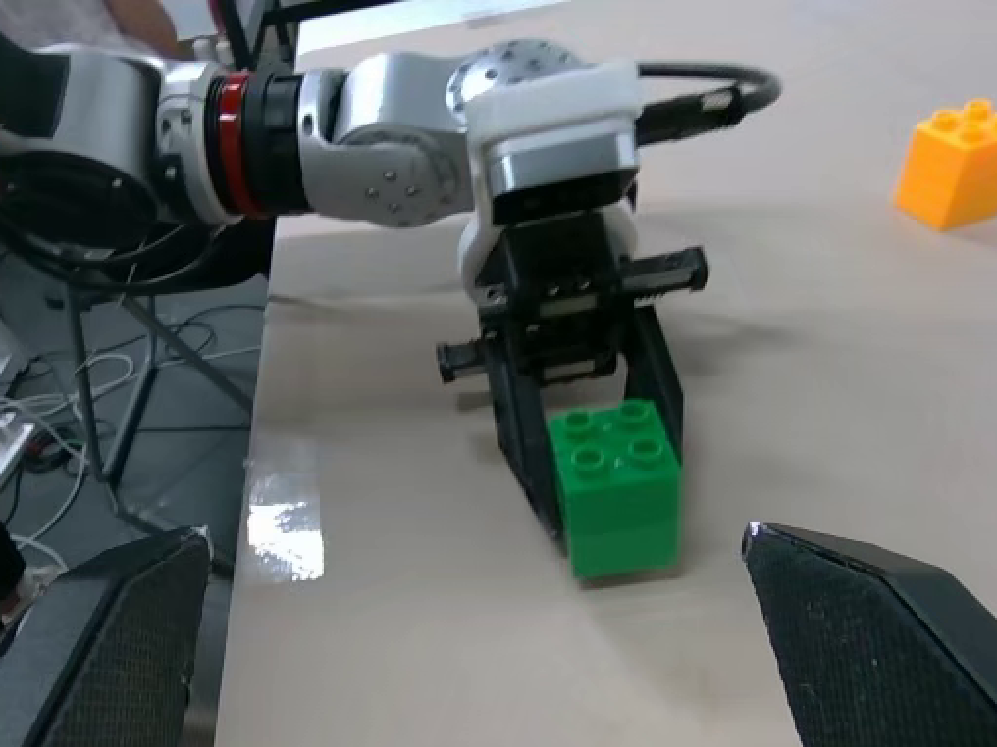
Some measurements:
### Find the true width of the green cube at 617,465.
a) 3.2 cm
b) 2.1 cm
a)

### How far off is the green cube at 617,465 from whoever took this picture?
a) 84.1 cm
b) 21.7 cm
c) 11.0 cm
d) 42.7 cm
b)

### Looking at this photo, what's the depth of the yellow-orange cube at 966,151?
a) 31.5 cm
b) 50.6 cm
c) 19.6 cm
a)

